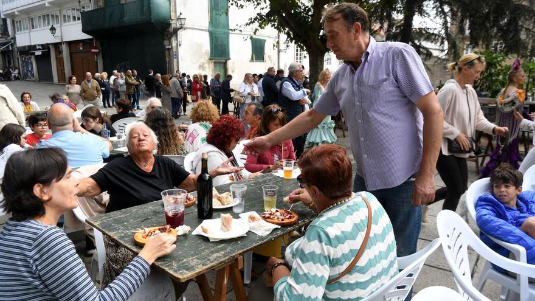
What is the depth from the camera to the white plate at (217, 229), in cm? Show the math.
Opposite edges: (192, 232), (249, 225)
True size across the view ≈ 32.0 cm
Size in pixels = sqrt((249 - 192)^2 + (232 - 225)^2) = 57 px
Focal length ≈ 350 px
Depth = focal length * true size / size in pixels = 350 * 32.0 / 57 = 196.5 cm
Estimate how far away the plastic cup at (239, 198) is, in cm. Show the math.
Opposite edges: (238, 183), (238, 213)
True size across the view ≈ 19.7 cm
Size in pixels = 213 - 183 = 30 px
Depth = focal length * true size / size in pixels = 350 * 19.7 / 30 = 229.8 cm
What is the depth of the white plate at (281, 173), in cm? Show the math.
Opposite edges: (273, 174), (300, 172)
True size across the view ≈ 25.7 cm
Size in pixels = sqrt((300 - 273)^2 + (174 - 172)^2) = 27 px
Depth = focal length * true size / size in pixels = 350 * 25.7 / 27 = 333.1 cm
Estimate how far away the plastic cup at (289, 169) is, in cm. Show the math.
Opposite edges: (288, 158), (288, 178)
True size across the view ≈ 17.4 cm
Size in pixels = 178 - 158 = 20 px
Depth = focal length * true size / size in pixels = 350 * 17.4 / 20 = 304.5 cm
